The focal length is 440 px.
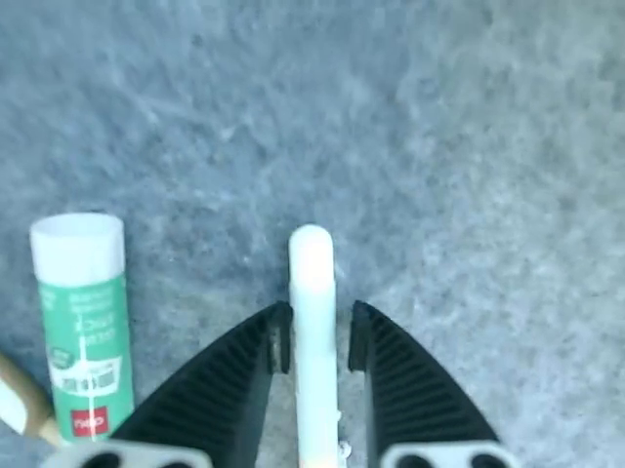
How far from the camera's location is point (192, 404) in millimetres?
88

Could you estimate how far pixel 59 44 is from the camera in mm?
104

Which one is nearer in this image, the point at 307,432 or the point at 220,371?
the point at 220,371

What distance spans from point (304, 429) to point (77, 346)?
2.43 inches

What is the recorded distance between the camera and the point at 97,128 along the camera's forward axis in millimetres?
110

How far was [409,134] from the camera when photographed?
10.9 centimetres

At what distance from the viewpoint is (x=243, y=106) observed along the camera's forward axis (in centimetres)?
10.8

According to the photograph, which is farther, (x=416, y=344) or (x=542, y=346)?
(x=542, y=346)

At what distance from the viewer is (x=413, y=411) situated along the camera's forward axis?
0.087 meters

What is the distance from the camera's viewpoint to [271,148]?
110 millimetres

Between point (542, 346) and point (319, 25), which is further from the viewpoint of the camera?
point (542, 346)

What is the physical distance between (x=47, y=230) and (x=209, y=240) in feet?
0.121

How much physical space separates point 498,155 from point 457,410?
2.46 inches

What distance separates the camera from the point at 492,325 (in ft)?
0.412

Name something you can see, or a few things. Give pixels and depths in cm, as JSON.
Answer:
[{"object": "slim white stick", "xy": [313, 269], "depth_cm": 11.3}, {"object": "pencil", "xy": [20, 406], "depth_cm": 12.6}, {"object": "glue stick", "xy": [83, 312], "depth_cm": 10.7}]

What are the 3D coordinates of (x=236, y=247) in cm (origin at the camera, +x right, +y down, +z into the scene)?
(-2.3, 0.3, 11.8)

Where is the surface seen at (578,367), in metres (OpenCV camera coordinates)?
(0.076, 0.039, 0.131)

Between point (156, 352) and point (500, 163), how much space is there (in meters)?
0.109
